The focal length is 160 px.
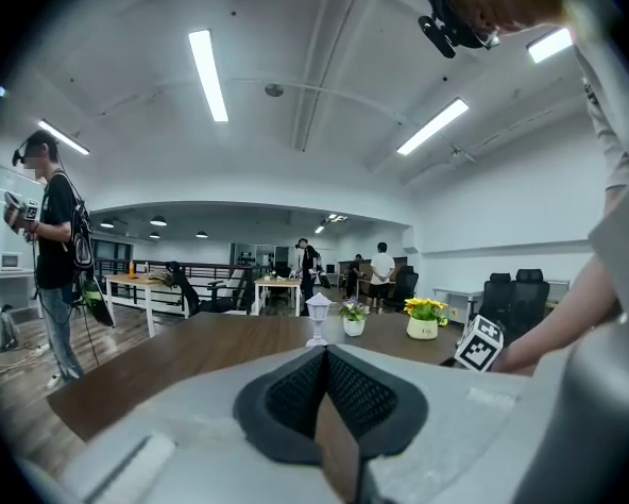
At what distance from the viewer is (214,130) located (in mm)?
2417

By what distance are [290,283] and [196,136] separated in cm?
352.4

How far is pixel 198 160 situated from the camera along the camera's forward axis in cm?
263.8

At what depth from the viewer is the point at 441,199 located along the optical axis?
2.766 meters

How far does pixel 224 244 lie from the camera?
472.8cm

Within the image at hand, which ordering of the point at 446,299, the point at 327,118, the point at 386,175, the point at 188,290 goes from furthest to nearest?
the point at 386,175
the point at 446,299
the point at 327,118
the point at 188,290

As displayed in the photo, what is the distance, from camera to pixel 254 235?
497.6 centimetres

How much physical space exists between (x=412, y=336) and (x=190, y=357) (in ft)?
2.635

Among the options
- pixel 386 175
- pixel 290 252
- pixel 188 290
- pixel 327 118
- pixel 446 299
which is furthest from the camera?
pixel 290 252

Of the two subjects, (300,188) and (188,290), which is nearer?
(188,290)

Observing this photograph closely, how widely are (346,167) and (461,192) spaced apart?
93.28 inches

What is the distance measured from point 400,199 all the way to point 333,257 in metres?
2.933

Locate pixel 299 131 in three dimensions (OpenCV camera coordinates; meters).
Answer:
(-0.292, -2.216, 2.572)

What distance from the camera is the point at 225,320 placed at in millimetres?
701

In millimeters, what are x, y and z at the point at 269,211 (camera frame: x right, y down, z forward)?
(-1484, -1356, 5121)

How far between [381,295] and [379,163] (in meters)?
2.845

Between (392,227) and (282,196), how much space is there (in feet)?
10.363

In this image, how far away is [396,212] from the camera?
3.355 meters

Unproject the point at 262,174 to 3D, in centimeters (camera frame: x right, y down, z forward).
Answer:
(-99.5, -149.8, 288.9)

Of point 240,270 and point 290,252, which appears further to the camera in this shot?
point 290,252

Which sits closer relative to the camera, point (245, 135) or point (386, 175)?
point (245, 135)

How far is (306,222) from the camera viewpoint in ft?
17.718

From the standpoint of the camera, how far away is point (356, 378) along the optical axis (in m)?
0.067
